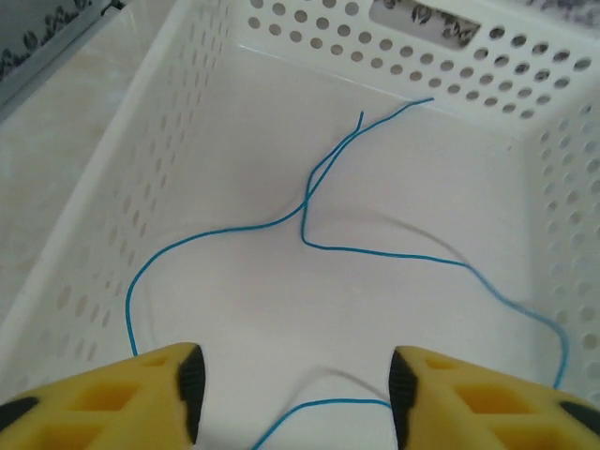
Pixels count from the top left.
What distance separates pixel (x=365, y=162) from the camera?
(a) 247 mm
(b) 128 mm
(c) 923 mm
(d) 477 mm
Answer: a
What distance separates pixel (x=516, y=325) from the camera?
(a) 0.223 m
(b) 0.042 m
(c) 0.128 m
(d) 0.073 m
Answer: a
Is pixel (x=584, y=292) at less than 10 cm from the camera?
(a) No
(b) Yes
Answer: a
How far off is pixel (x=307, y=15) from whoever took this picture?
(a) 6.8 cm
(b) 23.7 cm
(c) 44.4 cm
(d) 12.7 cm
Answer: b
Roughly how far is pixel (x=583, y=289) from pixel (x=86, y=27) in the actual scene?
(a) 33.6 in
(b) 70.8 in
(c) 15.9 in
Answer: c
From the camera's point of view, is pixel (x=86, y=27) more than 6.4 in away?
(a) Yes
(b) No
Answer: a
